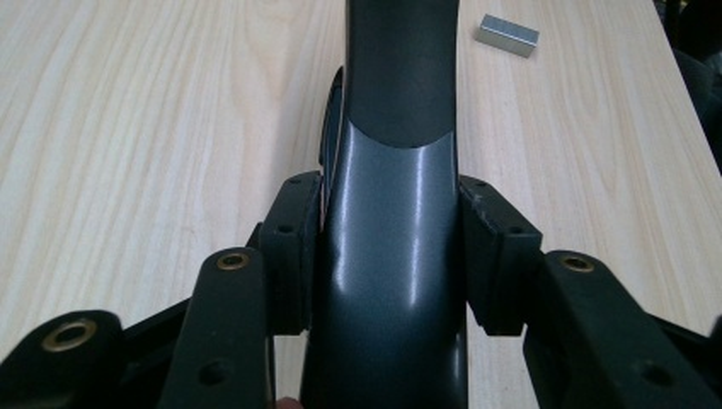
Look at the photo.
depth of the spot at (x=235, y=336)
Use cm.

Roughly 5.5 centimetres.

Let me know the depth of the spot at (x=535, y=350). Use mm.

Looks like 72 millimetres.

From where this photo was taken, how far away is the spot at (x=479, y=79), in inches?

It's 8.4 inches away.

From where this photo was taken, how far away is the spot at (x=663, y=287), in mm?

Its depth is about 172 millimetres.

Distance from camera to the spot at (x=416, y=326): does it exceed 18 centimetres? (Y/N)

N

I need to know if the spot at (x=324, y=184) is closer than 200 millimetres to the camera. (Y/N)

Y

